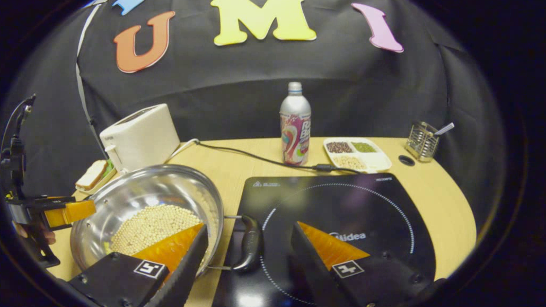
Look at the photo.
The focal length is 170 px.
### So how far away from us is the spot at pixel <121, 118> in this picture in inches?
Approx. 19.4 inches

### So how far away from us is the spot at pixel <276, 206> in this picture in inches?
Approx. 8.9 inches

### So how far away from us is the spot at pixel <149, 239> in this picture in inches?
Approx. 6.8 inches

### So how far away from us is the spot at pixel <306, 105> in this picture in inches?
Approx. 13.0 inches

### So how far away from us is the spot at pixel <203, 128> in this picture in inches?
Approx. 24.1 inches

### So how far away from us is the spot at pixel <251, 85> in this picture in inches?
Approx. 21.4 inches

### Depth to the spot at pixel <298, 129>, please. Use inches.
Approx. 13.5 inches

